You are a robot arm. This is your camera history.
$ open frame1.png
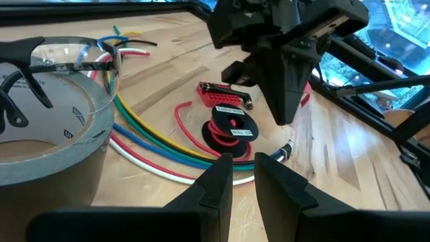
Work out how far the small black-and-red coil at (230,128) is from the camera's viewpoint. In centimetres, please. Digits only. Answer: 27.1
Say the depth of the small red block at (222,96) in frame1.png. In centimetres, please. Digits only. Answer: 36.3
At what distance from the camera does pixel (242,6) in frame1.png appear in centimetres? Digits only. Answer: 21.8
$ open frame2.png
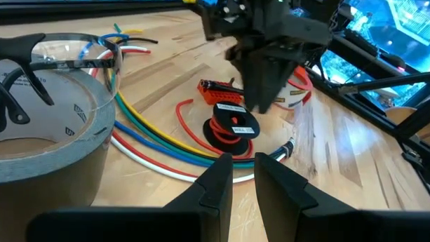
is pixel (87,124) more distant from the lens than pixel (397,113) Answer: no
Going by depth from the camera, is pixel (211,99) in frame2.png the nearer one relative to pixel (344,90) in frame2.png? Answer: yes
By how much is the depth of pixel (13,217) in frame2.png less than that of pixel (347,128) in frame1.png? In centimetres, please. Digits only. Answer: 44.2
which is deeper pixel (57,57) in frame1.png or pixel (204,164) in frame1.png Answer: pixel (204,164) in frame1.png
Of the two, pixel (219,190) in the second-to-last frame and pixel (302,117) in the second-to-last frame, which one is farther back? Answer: pixel (302,117) in the second-to-last frame
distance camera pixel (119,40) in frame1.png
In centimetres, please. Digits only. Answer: 37.0
